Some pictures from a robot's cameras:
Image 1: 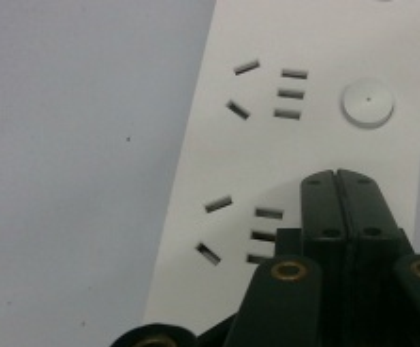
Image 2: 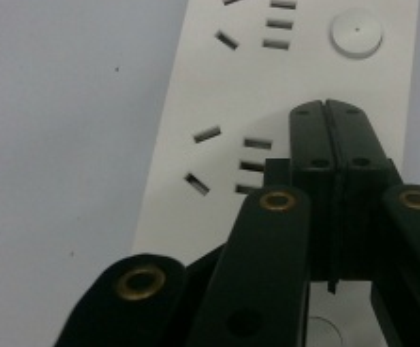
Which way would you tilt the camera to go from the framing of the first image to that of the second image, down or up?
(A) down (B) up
A
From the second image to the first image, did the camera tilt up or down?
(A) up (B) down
A
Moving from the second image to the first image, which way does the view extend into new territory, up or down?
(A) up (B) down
A
